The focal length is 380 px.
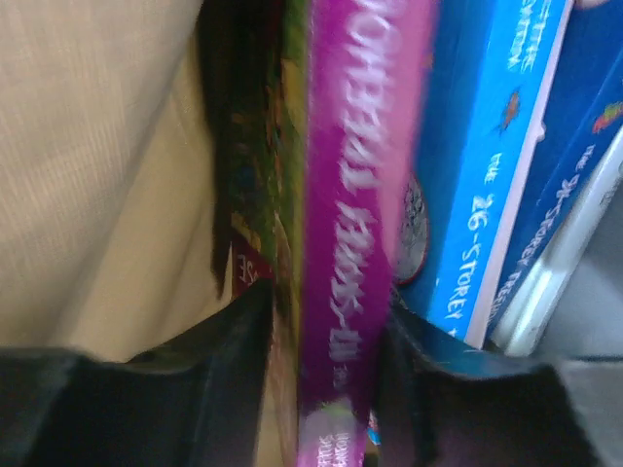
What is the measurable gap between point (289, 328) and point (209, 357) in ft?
0.108

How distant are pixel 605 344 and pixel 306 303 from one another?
14.5 centimetres

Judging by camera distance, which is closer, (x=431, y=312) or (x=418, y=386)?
(x=418, y=386)

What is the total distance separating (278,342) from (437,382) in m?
0.073

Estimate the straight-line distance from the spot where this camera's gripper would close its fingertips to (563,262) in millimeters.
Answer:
105

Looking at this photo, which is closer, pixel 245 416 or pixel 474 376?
pixel 474 376

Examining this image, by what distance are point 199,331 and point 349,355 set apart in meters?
0.039

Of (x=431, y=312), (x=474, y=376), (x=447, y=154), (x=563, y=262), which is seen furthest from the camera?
(x=563, y=262)

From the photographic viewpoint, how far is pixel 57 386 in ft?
0.121

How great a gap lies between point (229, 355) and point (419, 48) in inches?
2.95

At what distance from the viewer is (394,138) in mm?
75

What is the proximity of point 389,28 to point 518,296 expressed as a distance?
141 mm

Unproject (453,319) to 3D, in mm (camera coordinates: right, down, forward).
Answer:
(45, 27, 128)

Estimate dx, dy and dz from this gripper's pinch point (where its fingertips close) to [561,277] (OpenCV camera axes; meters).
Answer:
(0.105, -0.002, 0.013)

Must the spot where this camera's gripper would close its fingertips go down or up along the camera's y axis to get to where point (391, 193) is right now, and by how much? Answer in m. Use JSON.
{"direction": "up", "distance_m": 0.028}

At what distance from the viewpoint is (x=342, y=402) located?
11.0 centimetres

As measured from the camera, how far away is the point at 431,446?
69 millimetres

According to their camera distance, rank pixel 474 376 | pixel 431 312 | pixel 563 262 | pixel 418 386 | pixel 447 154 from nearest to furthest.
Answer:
pixel 474 376 → pixel 418 386 → pixel 447 154 → pixel 431 312 → pixel 563 262

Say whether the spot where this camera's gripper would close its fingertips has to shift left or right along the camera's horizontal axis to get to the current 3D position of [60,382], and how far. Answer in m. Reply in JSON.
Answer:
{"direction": "left", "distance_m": 0.024}

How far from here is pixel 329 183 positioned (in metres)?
0.077

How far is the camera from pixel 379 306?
0.307ft

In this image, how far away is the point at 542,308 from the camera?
168mm

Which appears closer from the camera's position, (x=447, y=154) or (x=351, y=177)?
(x=351, y=177)

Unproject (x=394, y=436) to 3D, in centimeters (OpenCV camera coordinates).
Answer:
(1.9, 4.9, 9.6)

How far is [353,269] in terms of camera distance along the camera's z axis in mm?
88

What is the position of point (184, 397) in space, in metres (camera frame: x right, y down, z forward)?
(-0.022, 0.026, 0.062)

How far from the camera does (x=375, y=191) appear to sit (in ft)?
0.260
